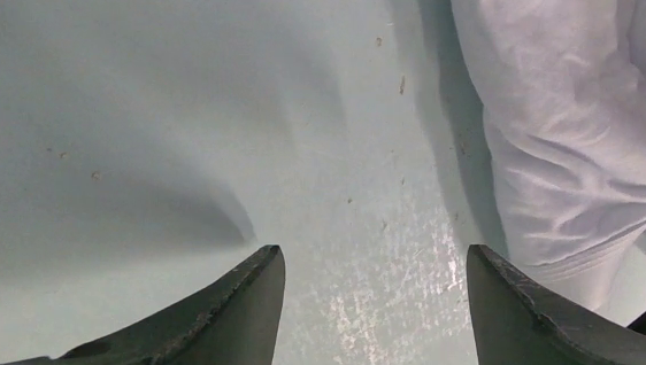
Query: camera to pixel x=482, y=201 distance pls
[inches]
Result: Close to 7.9 inches.
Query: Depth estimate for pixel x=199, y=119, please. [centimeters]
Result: Around 13.6 centimeters.
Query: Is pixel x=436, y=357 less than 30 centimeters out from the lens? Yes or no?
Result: yes
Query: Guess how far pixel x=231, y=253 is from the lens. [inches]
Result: It's roughly 6.1 inches from the lens.
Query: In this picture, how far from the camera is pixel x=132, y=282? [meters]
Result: The camera is 0.143 meters from pixel x=132, y=282.
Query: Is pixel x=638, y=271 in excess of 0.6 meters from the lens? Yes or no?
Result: no
